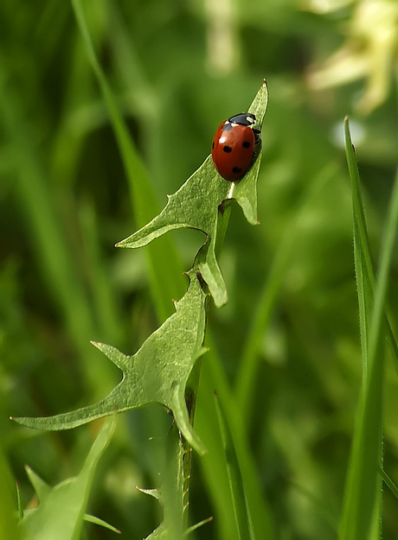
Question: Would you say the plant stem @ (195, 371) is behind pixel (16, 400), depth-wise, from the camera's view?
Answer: no

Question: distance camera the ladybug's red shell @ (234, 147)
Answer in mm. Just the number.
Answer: 116

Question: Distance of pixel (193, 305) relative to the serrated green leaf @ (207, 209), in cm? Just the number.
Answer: 1.0

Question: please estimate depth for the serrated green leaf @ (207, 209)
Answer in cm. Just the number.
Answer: 10.6

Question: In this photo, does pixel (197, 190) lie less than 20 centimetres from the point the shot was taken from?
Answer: yes

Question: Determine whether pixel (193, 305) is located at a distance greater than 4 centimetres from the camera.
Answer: yes

